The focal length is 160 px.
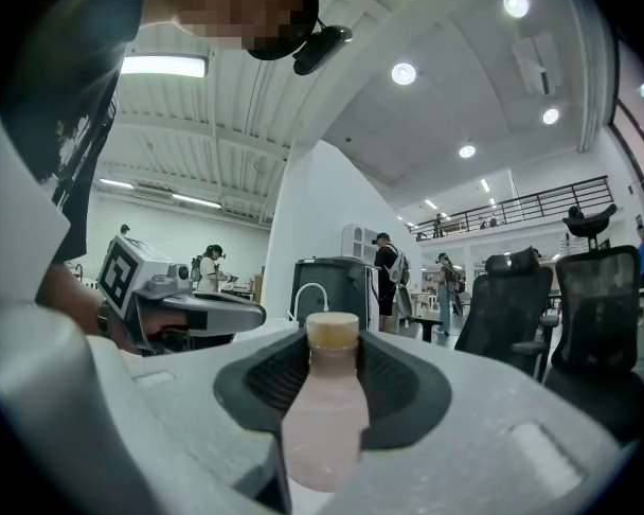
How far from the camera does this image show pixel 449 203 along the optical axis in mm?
5874

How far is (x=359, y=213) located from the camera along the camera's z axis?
3.068 metres

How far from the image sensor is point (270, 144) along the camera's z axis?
1854 millimetres

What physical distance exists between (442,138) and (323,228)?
511.2 cm

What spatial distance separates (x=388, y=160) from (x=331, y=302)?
623.5 centimetres

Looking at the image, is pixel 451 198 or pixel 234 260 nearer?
pixel 234 260

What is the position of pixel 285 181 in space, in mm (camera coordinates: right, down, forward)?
(-376, -765, 1512)

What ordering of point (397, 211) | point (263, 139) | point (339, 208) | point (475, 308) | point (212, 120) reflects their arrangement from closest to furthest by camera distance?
point (475, 308)
point (212, 120)
point (263, 139)
point (339, 208)
point (397, 211)

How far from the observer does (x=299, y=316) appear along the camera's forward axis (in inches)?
52.88

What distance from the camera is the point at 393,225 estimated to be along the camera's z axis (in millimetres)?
3580

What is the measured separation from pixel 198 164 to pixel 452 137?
22.371 feet

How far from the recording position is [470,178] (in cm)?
404.5

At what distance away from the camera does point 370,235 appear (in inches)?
112.28

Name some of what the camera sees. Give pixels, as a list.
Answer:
- pink bottle [328,414]

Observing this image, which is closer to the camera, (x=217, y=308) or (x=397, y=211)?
(x=217, y=308)

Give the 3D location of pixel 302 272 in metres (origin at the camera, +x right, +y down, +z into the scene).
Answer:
(-0.179, 0.141, 1.457)

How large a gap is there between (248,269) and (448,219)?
732.2cm

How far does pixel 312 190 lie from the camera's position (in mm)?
2525
